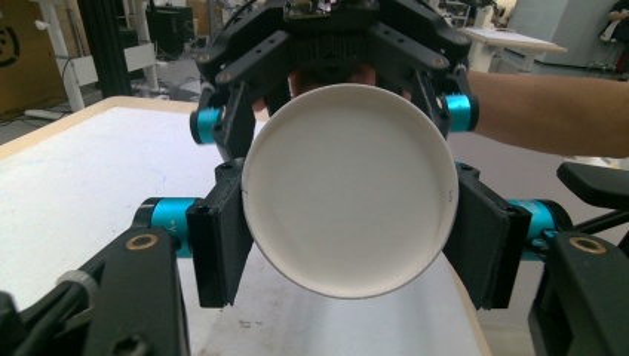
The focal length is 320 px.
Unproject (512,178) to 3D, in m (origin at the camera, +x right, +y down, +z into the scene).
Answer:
(1.185, 0.004, 1.919)

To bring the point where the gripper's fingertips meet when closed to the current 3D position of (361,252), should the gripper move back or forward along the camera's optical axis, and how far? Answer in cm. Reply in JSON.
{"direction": "back", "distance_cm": 3.1}

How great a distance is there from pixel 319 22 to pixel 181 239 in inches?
5.17

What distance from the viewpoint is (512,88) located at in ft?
0.932

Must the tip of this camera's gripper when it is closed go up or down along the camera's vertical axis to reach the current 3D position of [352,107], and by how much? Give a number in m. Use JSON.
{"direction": "up", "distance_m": 0.026}

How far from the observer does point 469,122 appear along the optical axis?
0.133 metres

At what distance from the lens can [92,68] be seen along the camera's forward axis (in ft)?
6.035

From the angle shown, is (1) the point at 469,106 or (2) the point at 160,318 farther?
(1) the point at 469,106

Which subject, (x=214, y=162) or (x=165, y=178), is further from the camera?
(x=214, y=162)

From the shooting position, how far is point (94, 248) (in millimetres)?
273

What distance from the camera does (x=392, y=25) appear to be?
0.548ft

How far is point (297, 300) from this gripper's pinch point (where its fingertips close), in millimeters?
159

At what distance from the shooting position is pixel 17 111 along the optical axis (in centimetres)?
194.4

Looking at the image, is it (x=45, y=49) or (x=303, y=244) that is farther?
(x=45, y=49)

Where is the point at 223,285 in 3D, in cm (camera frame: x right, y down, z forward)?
(-2.2, 2.6, 7.6)

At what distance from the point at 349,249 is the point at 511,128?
0.912 ft

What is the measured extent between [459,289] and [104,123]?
53.7 cm

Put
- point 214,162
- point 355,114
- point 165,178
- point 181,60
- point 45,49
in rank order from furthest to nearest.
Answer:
point 181,60 > point 45,49 > point 214,162 > point 165,178 > point 355,114

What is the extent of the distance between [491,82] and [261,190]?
0.276 metres

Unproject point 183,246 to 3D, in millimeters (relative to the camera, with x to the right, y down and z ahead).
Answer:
(-31, 16, 75)

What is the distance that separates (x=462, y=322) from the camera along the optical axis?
9.45 inches

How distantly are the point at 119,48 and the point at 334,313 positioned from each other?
133.8 centimetres

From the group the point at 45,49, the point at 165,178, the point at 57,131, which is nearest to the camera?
the point at 165,178

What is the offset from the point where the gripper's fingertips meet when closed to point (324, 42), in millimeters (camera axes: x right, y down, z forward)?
(-5, -78, 54)

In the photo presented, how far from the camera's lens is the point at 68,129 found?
472 millimetres

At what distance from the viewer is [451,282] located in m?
0.274

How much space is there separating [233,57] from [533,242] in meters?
0.149
